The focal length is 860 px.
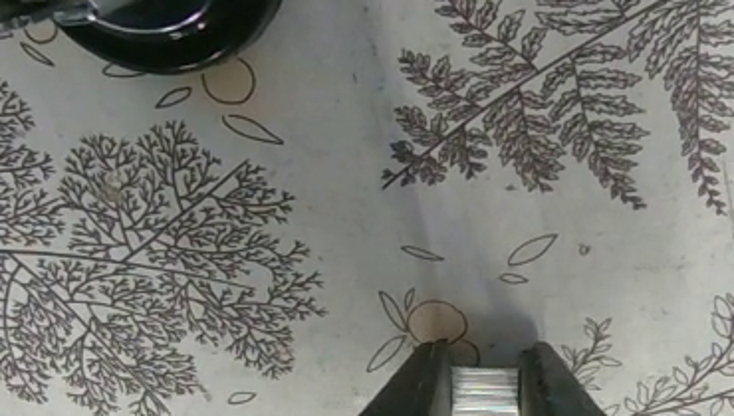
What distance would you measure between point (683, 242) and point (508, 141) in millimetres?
33

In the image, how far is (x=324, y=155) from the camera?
0.452 ft

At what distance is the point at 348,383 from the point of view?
0.157 m

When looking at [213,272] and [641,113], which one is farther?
[213,272]

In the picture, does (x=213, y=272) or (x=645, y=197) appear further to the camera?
(x=213, y=272)

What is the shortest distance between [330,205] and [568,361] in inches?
1.95

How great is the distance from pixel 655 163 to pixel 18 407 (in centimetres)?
12.7

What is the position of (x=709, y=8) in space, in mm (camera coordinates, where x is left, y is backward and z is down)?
(-48, -117, -28)

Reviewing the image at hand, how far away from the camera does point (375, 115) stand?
0.133 metres

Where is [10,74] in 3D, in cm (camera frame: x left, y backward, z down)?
(5.4, -14.1, -2.0)

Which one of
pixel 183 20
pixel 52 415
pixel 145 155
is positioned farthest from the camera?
pixel 52 415

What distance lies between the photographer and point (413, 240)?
5.57 inches

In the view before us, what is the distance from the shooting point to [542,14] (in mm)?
122

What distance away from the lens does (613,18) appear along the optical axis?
0.394 feet

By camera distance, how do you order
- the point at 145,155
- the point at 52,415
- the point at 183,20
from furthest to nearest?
the point at 52,415, the point at 145,155, the point at 183,20

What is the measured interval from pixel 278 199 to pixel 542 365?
0.165ft

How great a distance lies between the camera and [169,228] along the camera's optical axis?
149mm

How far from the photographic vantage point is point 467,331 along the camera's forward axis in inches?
5.82

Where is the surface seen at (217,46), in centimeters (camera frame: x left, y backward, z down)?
(2.0, -12.5, -2.2)

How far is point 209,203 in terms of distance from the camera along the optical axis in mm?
145

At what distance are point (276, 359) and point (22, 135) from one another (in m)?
0.055

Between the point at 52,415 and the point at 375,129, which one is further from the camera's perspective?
the point at 52,415
